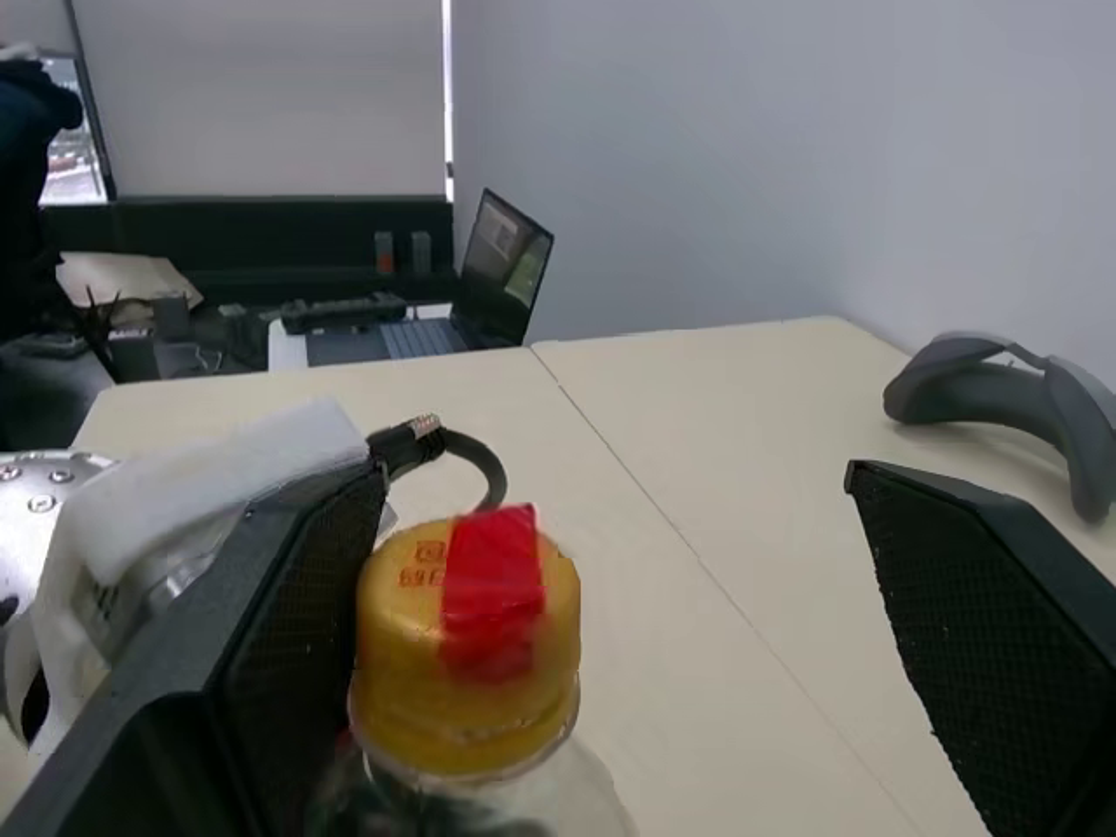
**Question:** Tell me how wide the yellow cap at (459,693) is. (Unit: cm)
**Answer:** 2.6 centimeters

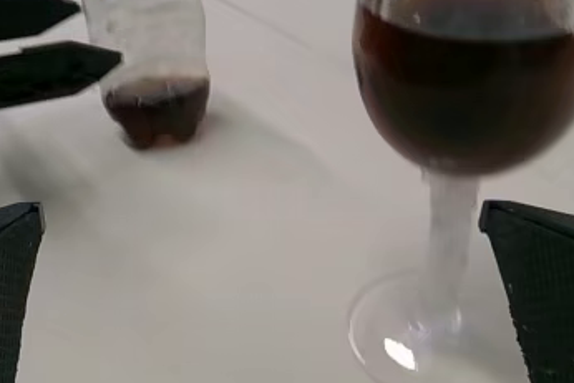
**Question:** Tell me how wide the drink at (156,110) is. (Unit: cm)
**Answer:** 6.0 centimeters

